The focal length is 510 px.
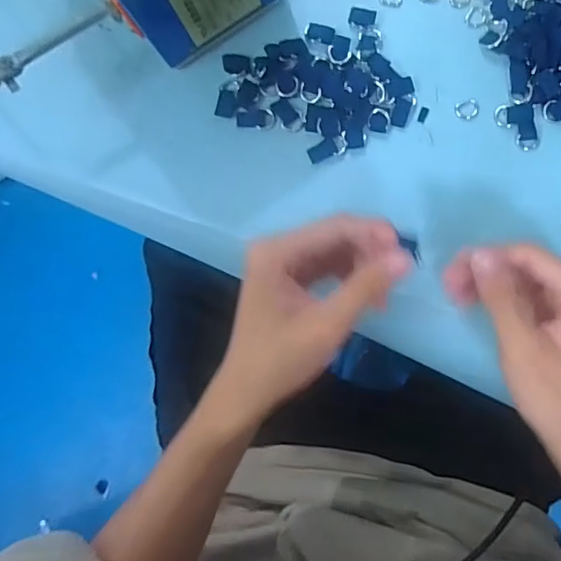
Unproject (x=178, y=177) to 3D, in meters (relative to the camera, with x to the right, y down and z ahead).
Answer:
(-0.074, -0.082, 0.408)

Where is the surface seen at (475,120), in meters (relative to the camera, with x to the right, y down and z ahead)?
(0.153, -0.128, 0.370)

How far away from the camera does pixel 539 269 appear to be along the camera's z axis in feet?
0.930

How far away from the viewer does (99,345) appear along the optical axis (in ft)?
4.272

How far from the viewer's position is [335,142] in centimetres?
38.3

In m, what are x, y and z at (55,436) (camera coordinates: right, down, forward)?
(-0.467, 0.322, 1.294)

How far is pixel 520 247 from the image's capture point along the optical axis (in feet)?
0.942

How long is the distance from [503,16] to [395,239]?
22.8 centimetres

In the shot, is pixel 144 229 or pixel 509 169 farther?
pixel 144 229

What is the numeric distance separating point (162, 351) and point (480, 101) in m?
0.495

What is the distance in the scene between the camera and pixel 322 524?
469 mm

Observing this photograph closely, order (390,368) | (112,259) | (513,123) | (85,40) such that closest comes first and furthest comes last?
(513,123) < (85,40) < (390,368) < (112,259)

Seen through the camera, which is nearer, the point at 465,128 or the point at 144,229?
the point at 465,128

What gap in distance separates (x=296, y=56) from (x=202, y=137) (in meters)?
0.096

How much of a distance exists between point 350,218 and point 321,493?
0.982 ft

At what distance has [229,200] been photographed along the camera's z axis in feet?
1.307

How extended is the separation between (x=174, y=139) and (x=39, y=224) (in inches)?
36.50

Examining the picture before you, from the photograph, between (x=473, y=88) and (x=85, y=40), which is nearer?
(x=473, y=88)

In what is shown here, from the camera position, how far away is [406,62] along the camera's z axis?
1.242 feet

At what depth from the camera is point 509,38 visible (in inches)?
14.24

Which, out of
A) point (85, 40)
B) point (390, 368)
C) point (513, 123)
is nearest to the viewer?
point (513, 123)

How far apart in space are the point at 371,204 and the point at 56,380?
110.0 cm

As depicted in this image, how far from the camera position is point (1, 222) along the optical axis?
1.229 metres
